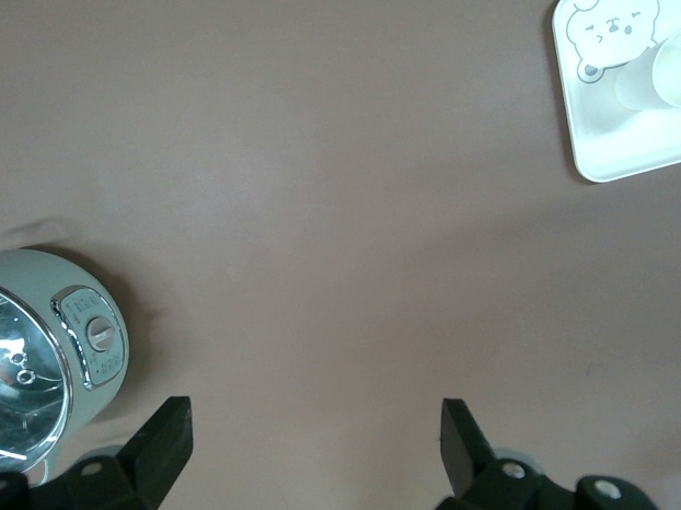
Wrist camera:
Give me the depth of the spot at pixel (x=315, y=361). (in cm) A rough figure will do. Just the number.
58
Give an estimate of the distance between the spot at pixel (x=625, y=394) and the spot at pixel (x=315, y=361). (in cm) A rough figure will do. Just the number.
42
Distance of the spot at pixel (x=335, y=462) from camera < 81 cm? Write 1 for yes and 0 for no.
1
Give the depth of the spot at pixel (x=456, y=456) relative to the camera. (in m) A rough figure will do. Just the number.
0.13
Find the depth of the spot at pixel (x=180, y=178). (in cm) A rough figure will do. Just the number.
54
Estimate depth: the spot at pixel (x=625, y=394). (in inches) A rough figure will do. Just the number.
22
